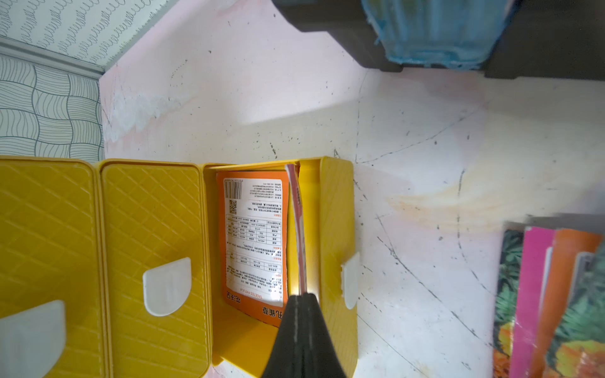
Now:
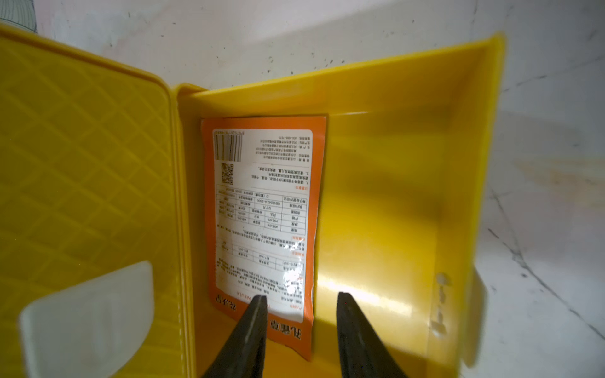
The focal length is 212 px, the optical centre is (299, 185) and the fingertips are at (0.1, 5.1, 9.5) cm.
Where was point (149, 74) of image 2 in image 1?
[189, 163]
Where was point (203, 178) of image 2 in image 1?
[217, 210]
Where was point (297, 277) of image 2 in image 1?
[278, 275]
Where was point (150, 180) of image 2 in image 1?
[189, 216]
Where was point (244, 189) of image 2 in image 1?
[243, 217]
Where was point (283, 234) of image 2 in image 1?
[267, 246]
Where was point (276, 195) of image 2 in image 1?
[262, 220]
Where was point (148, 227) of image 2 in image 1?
[188, 240]
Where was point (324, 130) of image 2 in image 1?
[288, 179]
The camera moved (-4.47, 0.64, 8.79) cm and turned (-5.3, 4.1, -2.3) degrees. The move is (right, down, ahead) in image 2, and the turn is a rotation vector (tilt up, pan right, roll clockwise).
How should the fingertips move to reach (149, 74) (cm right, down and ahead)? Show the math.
Same point in image 1: (189, 163)
Lens distortion: small, but non-square pixels can throw off triangulation
Depth ≈ 9.4 cm
Right of the camera ≈ -6.7 cm
Down from the camera ≈ -4.6 cm
Offset = (right, down, depth) - fingertips = (-6.7, -4.6, 9.4) - (0.1, 5.1, 9.5) = (-6.8, -9.7, -0.1) cm
Between the fingers? no
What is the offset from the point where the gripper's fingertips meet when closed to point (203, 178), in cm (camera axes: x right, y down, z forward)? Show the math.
Same point in image 1: (217, 210)
Lens distortion: small
Without the rotation = (217, 210) rotated by (5.3, -4.1, 2.3) degrees = (199, 187)
Disparity in y = 187 - 178 = 9 px, too small to triangulate
Depth ≈ 19.5 cm
Right of the camera = (x - centre x) × depth / focal length = (203 - 299) × 19.5 / 212 = -8.8 cm
Down from the camera = (y - centre y) × depth / focal length = (178 - 185) × 19.5 / 212 = -0.6 cm
Offset = (right, down, depth) - fingertips = (-8.8, -0.6, 19.5) - (0.1, 5.1, 9.5) = (-8.9, -5.7, 10.0) cm
Between the fingers? no
